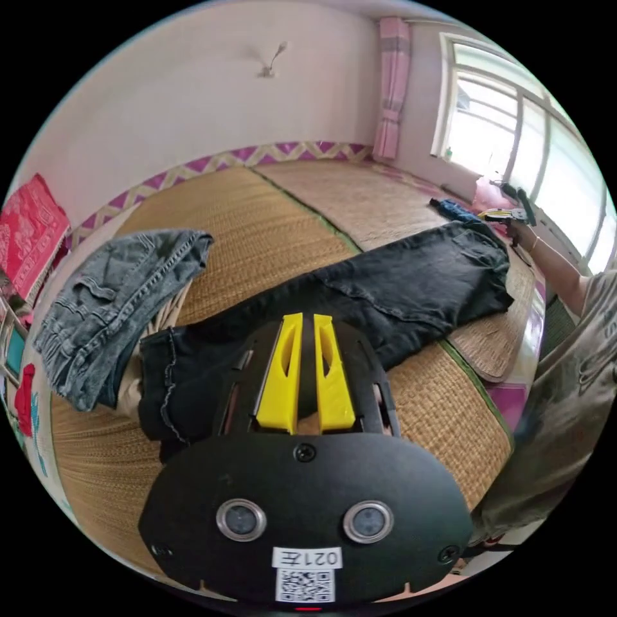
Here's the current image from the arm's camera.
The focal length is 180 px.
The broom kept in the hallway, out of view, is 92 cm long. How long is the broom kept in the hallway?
92 cm
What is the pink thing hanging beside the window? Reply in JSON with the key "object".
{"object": "curtain"}
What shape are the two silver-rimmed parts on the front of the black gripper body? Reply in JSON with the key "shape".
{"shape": "round"}
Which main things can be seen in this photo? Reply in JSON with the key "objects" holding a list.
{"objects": ["black trousers", "folded grey-blue denim", "woven mats", "window", "curtain", "gripper with yellow fingers", "person's arm", "red patterned cloth"]}
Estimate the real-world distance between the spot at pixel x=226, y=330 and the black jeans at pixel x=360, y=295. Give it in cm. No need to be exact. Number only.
34
